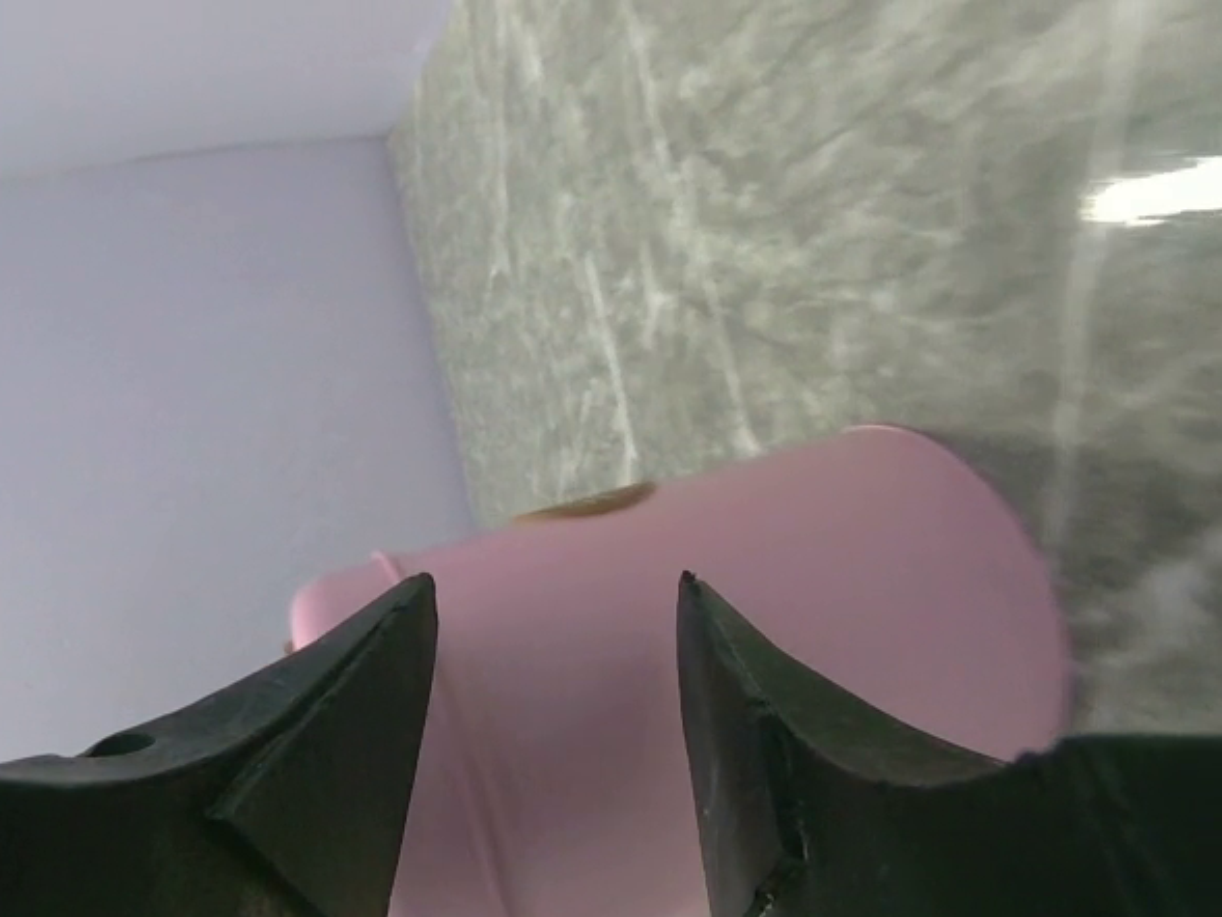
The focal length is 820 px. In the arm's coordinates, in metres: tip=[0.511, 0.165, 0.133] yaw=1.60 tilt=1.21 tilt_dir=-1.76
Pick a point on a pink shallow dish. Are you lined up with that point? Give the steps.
Pink shallow dish: at (550, 855)
Where the gripper would land if lowered vertically: (1037, 461)
Gap right in the image ≈ 0.030 m (measured parallel to the ground, though from here the point appears left of the landing spot)
Gap up in the image ≈ -0.034 m
Image right, in the arm's axes = (cos(yaw), sin(yaw)) = (cos(1.60), sin(1.60)) = (-0.029, 1.000)
Image up, in the arm's axes = (-sin(yaw), cos(yaw)) = (-1.000, -0.029)
Move = gap right · image right + gap up · image up = 0.030 · (-0.029, 1.000) + (-0.034) · (-1.000, -0.029) = (0.033, 0.031) m
Goal = tip + move = (0.511, 0.165) + (0.033, 0.031) = (0.544, 0.196) m
Distance to move = √(0.033² + 0.031²) = 0.045 m
Lined up (within 0.02 m)? 0.045 ≥ 0.02, so no
